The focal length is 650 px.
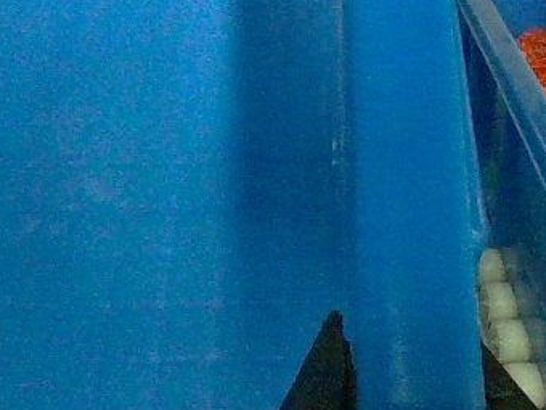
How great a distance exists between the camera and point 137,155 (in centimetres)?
28.1

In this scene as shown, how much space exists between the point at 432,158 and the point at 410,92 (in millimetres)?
12

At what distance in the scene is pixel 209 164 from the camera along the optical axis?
0.276 m

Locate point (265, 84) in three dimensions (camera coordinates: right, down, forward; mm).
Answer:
(-3, -54, 288)

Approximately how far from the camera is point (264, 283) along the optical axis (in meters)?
0.252

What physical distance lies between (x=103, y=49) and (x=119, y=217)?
0.280ft

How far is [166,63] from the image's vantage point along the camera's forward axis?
0.297 m

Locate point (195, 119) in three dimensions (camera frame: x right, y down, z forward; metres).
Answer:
(-0.033, -0.037, 0.285)

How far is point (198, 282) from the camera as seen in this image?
25.6cm

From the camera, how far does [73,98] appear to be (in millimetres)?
296

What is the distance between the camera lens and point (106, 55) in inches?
11.90

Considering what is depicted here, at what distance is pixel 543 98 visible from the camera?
0.312 meters

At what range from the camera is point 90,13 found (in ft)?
1.025

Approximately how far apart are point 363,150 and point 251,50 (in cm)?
21.6

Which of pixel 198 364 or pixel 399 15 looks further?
pixel 198 364

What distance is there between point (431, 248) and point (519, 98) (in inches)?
10.31

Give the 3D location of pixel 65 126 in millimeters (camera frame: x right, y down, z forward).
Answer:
(-90, -35, 291)

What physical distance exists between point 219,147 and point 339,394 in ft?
0.671

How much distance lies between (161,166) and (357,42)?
18.9 centimetres

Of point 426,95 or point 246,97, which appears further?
point 246,97

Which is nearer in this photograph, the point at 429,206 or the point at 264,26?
the point at 429,206
